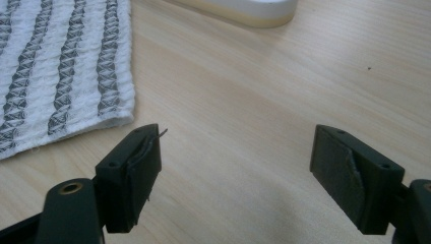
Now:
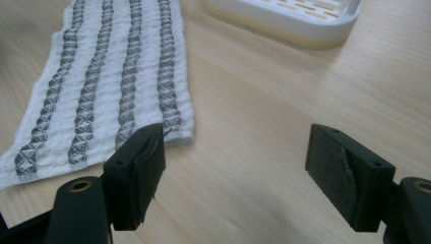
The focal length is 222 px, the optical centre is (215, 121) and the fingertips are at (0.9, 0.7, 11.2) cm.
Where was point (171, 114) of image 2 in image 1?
[109, 94]
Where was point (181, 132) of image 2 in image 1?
[118, 112]
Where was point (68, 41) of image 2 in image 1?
[1, 25]
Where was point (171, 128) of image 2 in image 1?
[108, 109]
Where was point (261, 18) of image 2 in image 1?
out of view
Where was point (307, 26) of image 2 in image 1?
[251, 5]
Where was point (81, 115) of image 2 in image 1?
[12, 101]
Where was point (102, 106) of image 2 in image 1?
[36, 91]
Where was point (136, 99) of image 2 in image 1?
[74, 82]
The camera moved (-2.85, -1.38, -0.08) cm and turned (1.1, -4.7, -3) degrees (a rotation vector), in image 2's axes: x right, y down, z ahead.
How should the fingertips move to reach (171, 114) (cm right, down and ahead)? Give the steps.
Match in image 1: (109, 94)
Lens distortion: small
With the camera's turn undone = (109, 94) rotated by (-1.1, 4.7, 3) degrees = (132, 94)
Disparity in x = 132 - 171 = -39 px
Pixels from centre = 132 - 215 = -83 px
Depth = (focal length * move right - pixels from centre * move ahead) / disparity = (222 * (-2.85) - (-83) * (-0.08)) / (-39) = (-632.7 - 6.64) / (-39) = -639.34 / (-39) = 16.4 cm
Right of the camera = (x - centre x) * depth / focal length = (171 - 215) * 16.4 / 222 = -3.3 cm
Down from the camera = (y - centre y) * depth / focal length = (114 - 121) * 16.4 / 222 = -0.5 cm
From the fingertips = (right, down, depth) - fingertips = (-3.3, -0.5, 16.4) - (0.9, 0.7, 11.2) = (-4.2, -1.2, 5.2) cm
Would the fingertips close on that exact spot? no
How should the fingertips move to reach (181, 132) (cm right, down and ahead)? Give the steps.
Match in image 1: (118, 112)
Lens distortion: small
With the camera's turn undone = (118, 112) rotated by (-1.1, 4.7, 3) degrees = (140, 112)
Disparity in x = 140 - 181 = -41 px
Pixels from centre = 140 - 215 = -75 px
Depth = (focal length * move right - pixels from centre * move ahead) / disparity = (222 * (-2.85) - (-75) * (-0.08)) / (-41) = (-632.7 - 6) / (-41) = -638.7 / (-41) = 15.6 cm
Right of the camera = (x - centre x) * depth / focal length = (181 - 215) * 15.6 / 222 = -2.4 cm
Down from the camera = (y - centre y) * depth / focal length = (132 - 121) * 15.6 / 222 = 0.8 cm
From the fingertips = (right, down, depth) - fingertips = (-2.4, 0.8, 15.6) - (0.9, 0.7, 11.2) = (-3.3, 0.1, 4.4) cm
Would the fingertips close on that exact spot? no
